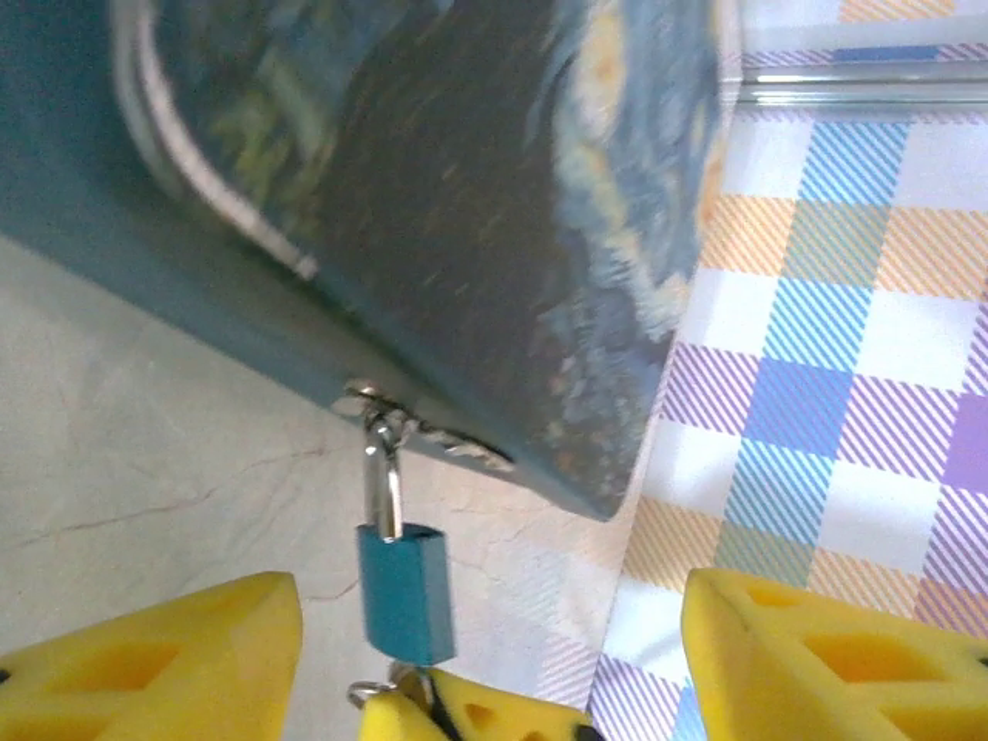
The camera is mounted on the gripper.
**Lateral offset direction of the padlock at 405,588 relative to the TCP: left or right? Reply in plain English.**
The answer is left.

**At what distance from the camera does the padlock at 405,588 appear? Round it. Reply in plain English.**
The padlock at 405,588 sits about 12 cm away.

